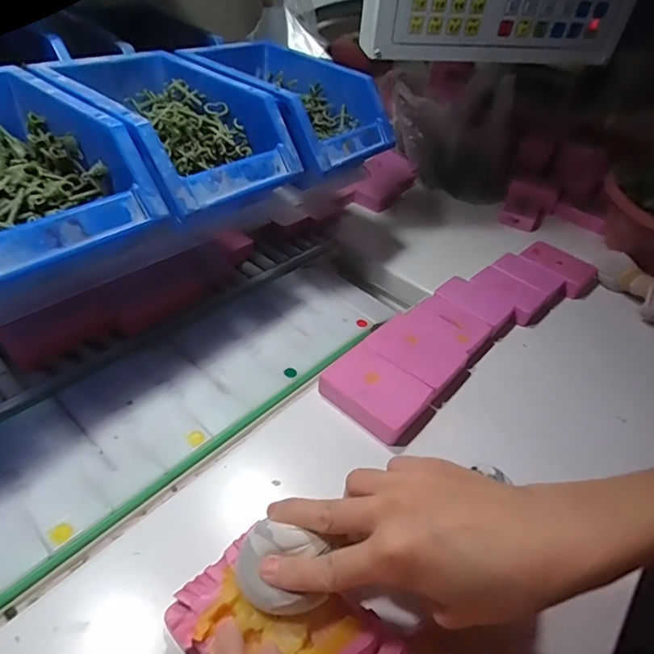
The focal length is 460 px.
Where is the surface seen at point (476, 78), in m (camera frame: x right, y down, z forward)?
(0.215, -0.356, 0.656)

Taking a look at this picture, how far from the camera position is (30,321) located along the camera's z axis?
374 mm

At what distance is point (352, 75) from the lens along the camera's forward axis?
450 millimetres

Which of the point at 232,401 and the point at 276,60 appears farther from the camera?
the point at 276,60

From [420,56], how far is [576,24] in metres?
0.154

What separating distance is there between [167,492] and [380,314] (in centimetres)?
25.5

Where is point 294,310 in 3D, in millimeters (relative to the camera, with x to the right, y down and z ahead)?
(-32, -16, 445)

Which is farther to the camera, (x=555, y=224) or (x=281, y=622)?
(x=555, y=224)

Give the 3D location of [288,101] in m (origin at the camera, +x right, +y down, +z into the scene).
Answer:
(-0.031, -0.182, 0.370)

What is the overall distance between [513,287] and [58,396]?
444 mm

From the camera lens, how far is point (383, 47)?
1.376 ft

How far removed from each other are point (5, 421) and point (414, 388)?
0.307 meters

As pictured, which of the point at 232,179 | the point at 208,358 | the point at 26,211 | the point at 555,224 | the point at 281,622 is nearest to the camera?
the point at 281,622

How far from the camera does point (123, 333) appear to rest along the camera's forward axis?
0.404 meters

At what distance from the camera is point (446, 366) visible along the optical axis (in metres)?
0.396

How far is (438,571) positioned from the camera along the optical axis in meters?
0.197

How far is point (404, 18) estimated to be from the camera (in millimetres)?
407

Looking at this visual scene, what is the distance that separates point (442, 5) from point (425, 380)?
1.084 feet

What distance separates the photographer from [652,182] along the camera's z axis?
21.32 inches

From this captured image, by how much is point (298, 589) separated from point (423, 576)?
7.0cm

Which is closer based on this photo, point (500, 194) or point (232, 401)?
point (232, 401)

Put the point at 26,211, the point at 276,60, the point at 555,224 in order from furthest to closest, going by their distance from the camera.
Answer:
the point at 555,224, the point at 276,60, the point at 26,211

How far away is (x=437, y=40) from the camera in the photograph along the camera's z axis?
42.3 cm
